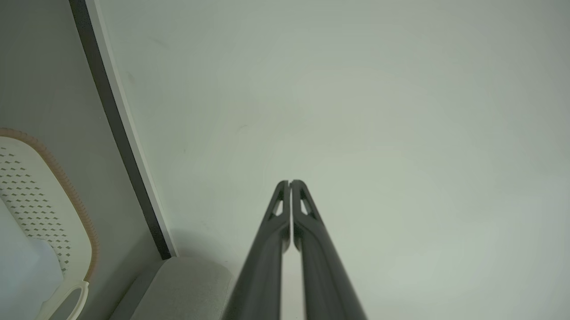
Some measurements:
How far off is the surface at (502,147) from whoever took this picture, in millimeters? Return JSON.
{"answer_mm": 592}
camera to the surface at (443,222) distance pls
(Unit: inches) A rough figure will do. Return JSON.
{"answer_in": 29}
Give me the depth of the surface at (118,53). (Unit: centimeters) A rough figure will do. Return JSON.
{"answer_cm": 51}
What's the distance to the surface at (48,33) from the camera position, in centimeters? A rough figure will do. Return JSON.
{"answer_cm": 41}
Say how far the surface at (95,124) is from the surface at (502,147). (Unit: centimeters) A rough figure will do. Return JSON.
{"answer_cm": 111}
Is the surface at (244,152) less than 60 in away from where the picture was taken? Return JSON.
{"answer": true}
